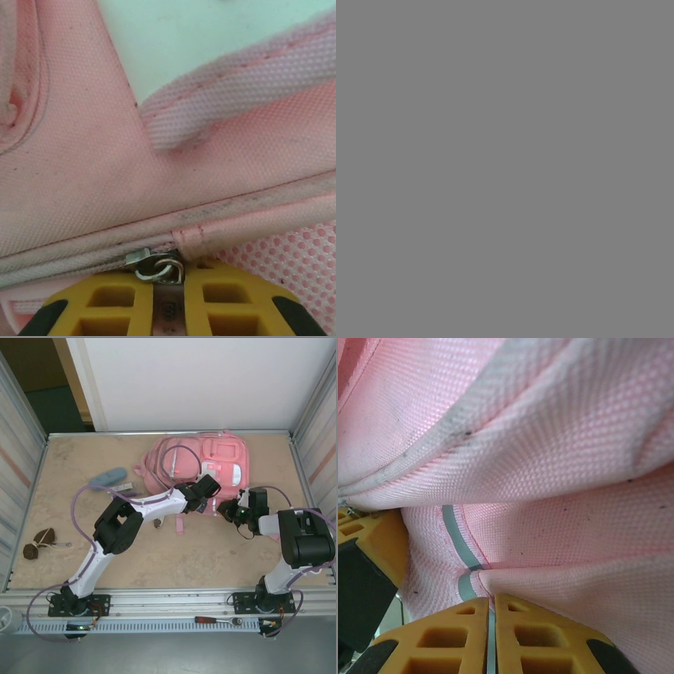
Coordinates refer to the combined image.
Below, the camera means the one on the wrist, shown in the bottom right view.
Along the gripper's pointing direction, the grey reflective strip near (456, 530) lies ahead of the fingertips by 16 mm.
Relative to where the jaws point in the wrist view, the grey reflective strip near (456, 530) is 20 mm up.
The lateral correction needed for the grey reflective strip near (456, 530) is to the left.
